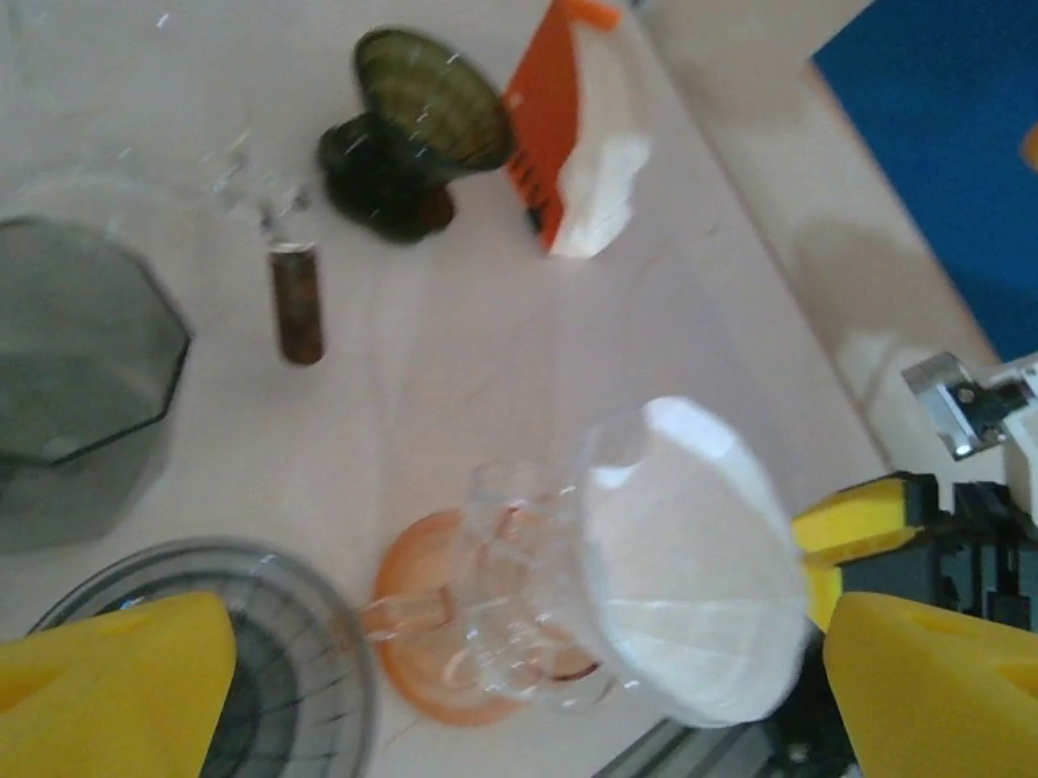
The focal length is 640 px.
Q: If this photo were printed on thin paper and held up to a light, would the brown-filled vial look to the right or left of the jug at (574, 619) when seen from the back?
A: right
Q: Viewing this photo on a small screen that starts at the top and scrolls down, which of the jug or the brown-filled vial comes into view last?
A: the jug
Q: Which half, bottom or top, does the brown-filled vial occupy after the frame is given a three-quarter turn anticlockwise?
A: top
